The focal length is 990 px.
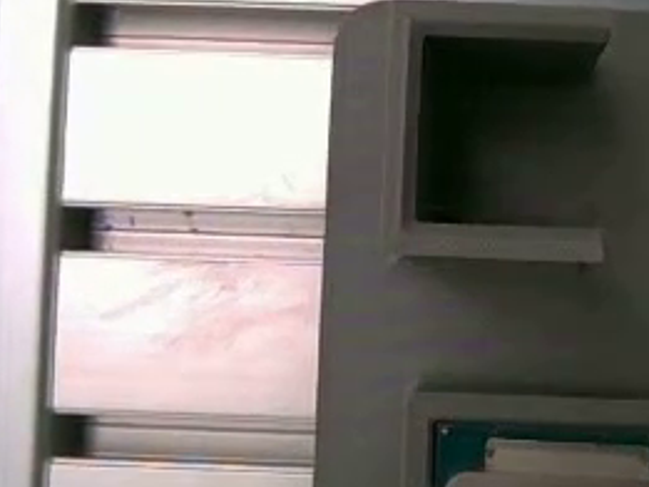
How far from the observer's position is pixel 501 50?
0.505 feet

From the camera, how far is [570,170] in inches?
7.05

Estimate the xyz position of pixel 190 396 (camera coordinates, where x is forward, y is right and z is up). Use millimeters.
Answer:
(198, -25, -29)

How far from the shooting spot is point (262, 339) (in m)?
0.20

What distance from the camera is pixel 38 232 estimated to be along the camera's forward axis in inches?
7.97

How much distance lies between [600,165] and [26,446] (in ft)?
0.40

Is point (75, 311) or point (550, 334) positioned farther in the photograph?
point (75, 311)

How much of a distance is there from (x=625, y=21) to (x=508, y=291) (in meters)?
0.06

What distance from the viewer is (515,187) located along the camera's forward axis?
0.593 ft

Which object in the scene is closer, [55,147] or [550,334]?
[550,334]

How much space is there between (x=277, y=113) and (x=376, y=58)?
23mm

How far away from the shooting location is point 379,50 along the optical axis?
0.607 feet

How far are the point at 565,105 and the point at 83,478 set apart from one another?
4.61 inches

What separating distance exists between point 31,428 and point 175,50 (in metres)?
0.08

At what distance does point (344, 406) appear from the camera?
185 mm

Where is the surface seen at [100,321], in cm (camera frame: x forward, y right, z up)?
(20.1, -4.2, -1.5)

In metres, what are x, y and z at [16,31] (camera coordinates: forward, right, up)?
(0.203, -0.059, 0.042)

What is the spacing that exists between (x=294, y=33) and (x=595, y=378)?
8.8 centimetres

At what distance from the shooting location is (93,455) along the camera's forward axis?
0.669 feet

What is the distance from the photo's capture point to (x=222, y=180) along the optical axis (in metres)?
0.20
